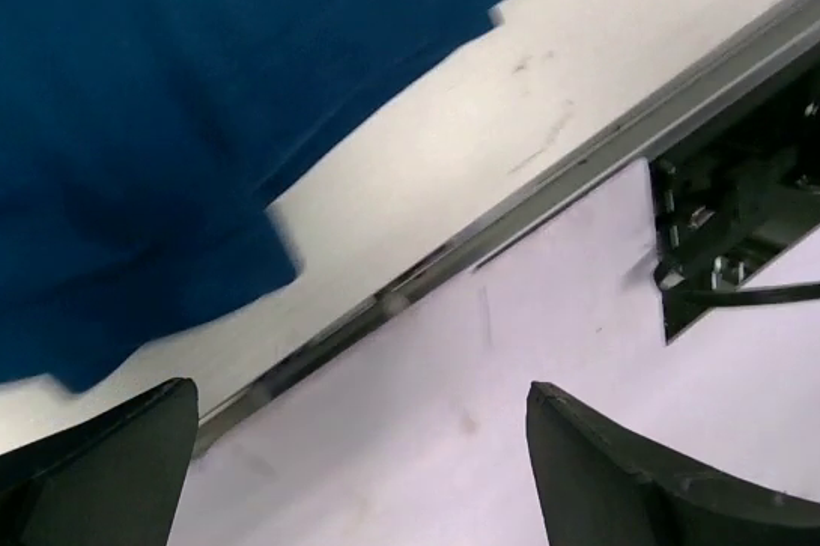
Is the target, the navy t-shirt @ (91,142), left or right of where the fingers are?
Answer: Left, that's it.
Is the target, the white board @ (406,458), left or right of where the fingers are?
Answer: Right, that's it.
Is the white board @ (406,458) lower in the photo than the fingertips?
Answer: Yes.
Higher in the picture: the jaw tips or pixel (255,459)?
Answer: In the picture, the jaw tips appear higher than pixel (255,459).
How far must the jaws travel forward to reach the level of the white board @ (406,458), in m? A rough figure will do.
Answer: Estimated 0.05 m.
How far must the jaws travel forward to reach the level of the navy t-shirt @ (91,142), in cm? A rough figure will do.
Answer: Something like 6 cm.
